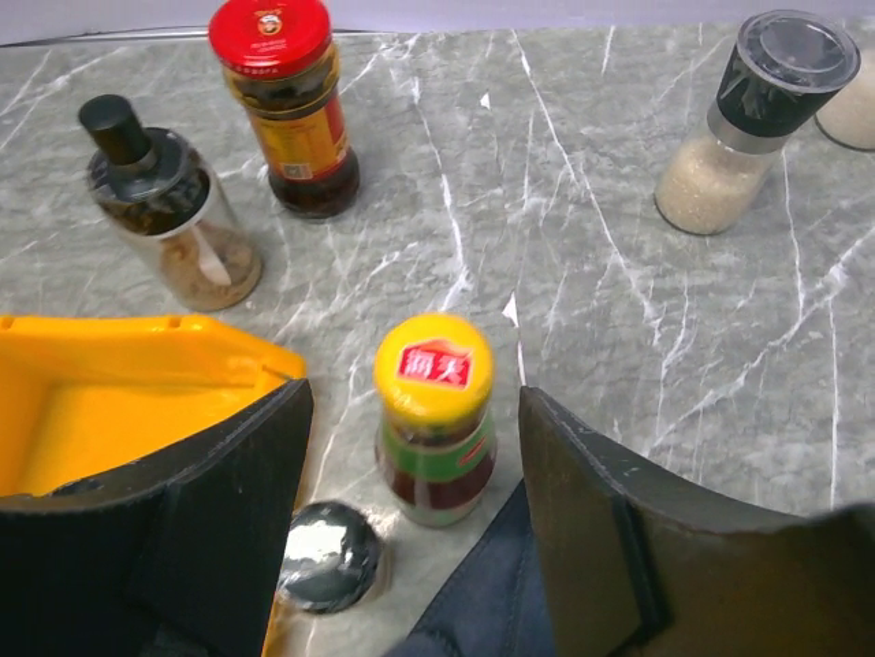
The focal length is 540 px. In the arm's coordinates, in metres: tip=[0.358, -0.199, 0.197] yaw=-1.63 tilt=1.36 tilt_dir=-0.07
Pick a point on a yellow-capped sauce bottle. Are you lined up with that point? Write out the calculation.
Yellow-capped sauce bottle: at (432, 366)
Where the gripper would land if lowered straight down: (414, 395)
Gap right in the picture ~ 0.005 m
Gap up in the picture ~ 0.005 m
Picture right, in the arm's axes = (cos(yaw), sin(yaw)) = (cos(-1.63), sin(-1.63)) = (-0.059, -0.998)
Picture up, in the arm's axes = (-sin(yaw), cos(yaw)) = (0.998, -0.059)
Move = gap right * picture right + gap up * picture up = 0.005 * (-0.059, -0.998) + 0.005 * (0.998, -0.059) = (0.005, -0.005) m
Goal = tip + move = (0.358, -0.199) + (0.005, -0.005) = (0.363, -0.204) m
Length of the move = sqrt(0.005**2 + (-0.005)**2) = 0.007 m
Lined up (within 0.02 m)? 0.007 < 0.02, so yes
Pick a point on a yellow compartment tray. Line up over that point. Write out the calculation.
Yellow compartment tray: at (101, 393)
Where the gripper would land if lowered straight down: (414, 395)
Gap right in the picture ~ -0.202 m
Gap up in the picture ~ 0.064 m
Picture right, in the arm's axes = (cos(yaw), sin(yaw)) = (cos(-1.63), sin(-1.63)) = (-0.059, -0.998)
Picture up, in the arm's axes = (-sin(yaw), cos(yaw)) = (0.998, -0.059)
Move = gap right * picture right + gap up * picture up = -0.202 * (-0.059, -0.998) + 0.064 * (0.998, -0.059) = (0.076, 0.198) m
Goal = tip + move = (0.358, -0.199) + (0.076, 0.198) = (0.434, -0.001) m
Length of the move = sqrt(0.076**2 + 0.198**2) = 0.212 m
Lined up before moving (within 0.02 m)? 0.212 >= 0.02, so no
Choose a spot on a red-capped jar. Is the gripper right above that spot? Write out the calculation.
Red-capped jar: at (275, 48)
Where the gripper would land if lowered straight down: (414, 395)
Gap right in the picture ~ -0.079 m
Gap up in the picture ~ 0.206 m
Picture right, in the arm's axes = (cos(yaw), sin(yaw)) = (cos(-1.63), sin(-1.63)) = (-0.059, -0.998)
Picture up, in the arm's axes = (-sin(yaw), cos(yaw)) = (0.998, -0.059)
Move = gap right * picture right + gap up * picture up = -0.079 * (-0.059, -0.998) + 0.206 * (0.998, -0.059) = (0.210, 0.067) m
Goal = tip + move = (0.358, -0.199) + (0.210, 0.067) = (0.568, -0.132) m
Length of the move = sqrt(0.210**2 + 0.067**2) = 0.220 m
Lined up (within 0.02 m)? 0.220 >= 0.02, so no
